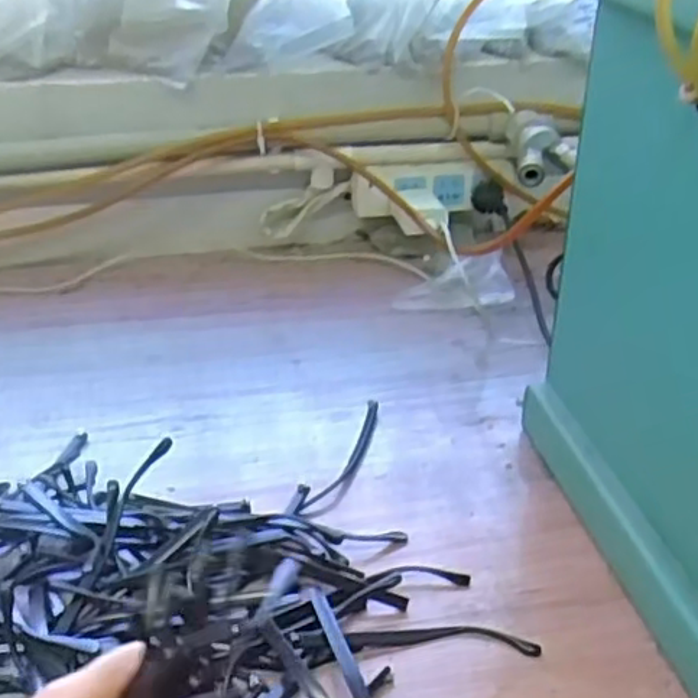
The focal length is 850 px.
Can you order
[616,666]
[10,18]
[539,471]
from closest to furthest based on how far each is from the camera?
[616,666], [539,471], [10,18]

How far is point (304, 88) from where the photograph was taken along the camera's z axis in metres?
0.842

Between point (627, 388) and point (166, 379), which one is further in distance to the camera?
point (166, 379)

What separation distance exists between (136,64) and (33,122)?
4.43 inches

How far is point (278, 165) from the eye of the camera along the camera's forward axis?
0.859 meters

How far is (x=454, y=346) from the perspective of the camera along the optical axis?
29.50 inches

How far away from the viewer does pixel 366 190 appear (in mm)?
880

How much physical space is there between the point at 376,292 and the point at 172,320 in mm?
199

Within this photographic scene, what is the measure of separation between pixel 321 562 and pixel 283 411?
0.579ft

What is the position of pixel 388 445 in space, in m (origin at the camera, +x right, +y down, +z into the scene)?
(0.029, 0.071, 0.621)

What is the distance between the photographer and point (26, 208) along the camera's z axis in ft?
2.733

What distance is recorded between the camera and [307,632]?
46.0 cm

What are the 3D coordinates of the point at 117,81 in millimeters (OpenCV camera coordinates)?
(-218, -252, 809)

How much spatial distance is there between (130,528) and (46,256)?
0.440m

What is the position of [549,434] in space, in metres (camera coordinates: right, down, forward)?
(0.142, 0.060, 0.593)

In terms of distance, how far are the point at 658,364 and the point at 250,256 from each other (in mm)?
522

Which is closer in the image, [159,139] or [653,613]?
[653,613]

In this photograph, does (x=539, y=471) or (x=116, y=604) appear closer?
(x=116, y=604)

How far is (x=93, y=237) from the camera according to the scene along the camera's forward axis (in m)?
0.850

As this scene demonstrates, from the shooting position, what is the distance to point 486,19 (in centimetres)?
84.9

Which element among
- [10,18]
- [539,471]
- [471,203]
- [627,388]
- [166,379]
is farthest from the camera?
[471,203]

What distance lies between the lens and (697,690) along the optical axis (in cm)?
43.0

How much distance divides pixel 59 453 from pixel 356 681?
0.301 metres
